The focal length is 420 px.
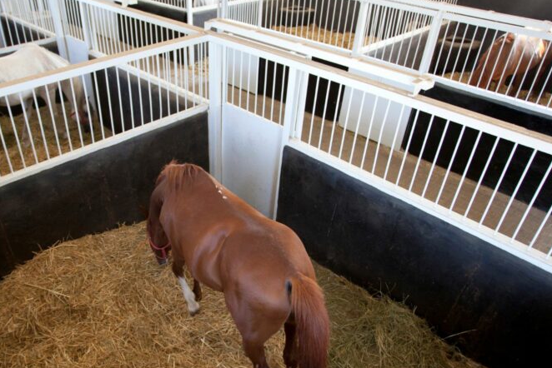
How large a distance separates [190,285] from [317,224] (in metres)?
0.89

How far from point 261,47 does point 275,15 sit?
14.1 feet

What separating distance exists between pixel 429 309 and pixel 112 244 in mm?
1972

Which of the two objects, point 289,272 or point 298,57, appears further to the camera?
point 298,57

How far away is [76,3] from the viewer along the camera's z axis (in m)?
4.13

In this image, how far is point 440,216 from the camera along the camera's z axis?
216 cm

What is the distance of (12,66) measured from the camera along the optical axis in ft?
10.8

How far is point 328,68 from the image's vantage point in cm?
226

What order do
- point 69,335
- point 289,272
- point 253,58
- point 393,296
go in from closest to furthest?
point 289,272, point 69,335, point 393,296, point 253,58

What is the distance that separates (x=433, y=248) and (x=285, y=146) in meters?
1.03

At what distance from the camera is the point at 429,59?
3.77 metres

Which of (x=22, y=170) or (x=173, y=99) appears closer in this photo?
(x=22, y=170)

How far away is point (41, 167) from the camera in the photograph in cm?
229

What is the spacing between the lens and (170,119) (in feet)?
9.40

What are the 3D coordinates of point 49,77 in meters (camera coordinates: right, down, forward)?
(-1.23, -0.58, 2.17)

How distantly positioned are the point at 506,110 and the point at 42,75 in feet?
10.3

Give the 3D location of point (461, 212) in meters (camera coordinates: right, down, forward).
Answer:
(1.21, 0.20, 2.92)

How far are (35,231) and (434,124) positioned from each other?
3078mm

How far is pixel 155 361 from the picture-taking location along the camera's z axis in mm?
2028

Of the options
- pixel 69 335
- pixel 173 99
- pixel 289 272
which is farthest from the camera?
pixel 173 99

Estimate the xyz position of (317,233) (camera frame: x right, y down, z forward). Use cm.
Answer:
(26, 33, 274)

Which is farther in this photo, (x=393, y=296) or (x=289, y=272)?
(x=393, y=296)

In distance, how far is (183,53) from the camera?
2735 mm
